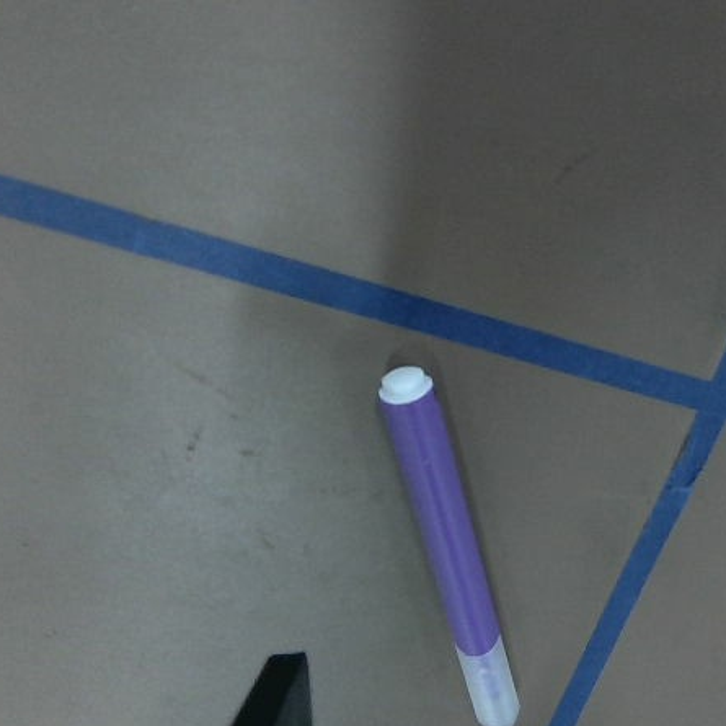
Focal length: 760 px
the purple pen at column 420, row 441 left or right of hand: left
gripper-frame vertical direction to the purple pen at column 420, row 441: up
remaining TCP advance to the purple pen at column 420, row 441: 2.2 inches
